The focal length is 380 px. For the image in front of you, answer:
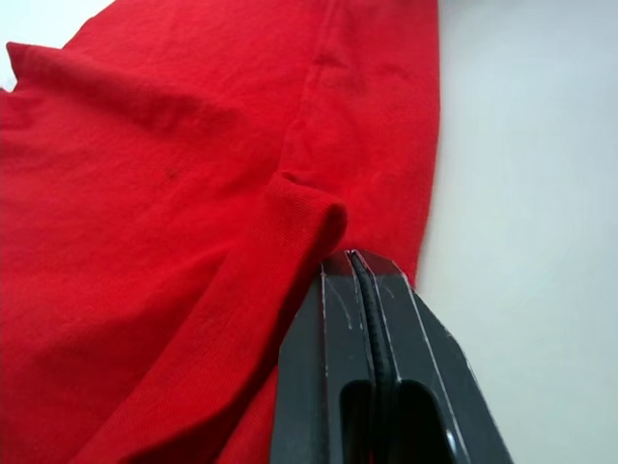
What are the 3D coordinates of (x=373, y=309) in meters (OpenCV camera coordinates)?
(0.011, 0.014, 0.068)

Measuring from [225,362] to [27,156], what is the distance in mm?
197

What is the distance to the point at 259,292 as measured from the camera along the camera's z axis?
0.087 metres

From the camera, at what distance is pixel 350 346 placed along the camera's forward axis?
6.1cm

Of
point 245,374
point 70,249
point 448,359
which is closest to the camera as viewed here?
point 448,359

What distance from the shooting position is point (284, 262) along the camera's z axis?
85mm

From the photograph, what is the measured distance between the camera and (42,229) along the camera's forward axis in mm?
166

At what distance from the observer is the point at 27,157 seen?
0.208 m

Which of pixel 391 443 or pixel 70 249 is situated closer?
pixel 391 443

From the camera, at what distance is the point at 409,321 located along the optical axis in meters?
0.065

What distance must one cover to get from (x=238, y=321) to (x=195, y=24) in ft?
0.657

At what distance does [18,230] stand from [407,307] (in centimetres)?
17.6

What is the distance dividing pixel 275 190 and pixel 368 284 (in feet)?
0.113

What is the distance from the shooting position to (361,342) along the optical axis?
0.203 ft

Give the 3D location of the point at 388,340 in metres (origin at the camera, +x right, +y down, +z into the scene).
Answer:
(0.013, 0.018, 0.062)

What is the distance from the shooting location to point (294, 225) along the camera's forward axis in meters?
0.085

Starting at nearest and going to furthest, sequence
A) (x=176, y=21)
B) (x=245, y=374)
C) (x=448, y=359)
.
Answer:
(x=448, y=359), (x=245, y=374), (x=176, y=21)

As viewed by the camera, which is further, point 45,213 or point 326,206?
point 45,213

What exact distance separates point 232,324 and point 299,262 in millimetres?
23

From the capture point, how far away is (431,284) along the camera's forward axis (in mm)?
103

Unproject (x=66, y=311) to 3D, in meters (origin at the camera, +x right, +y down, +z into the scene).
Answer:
(-0.084, 0.028, 0.129)

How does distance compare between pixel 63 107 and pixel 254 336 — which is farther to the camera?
pixel 63 107
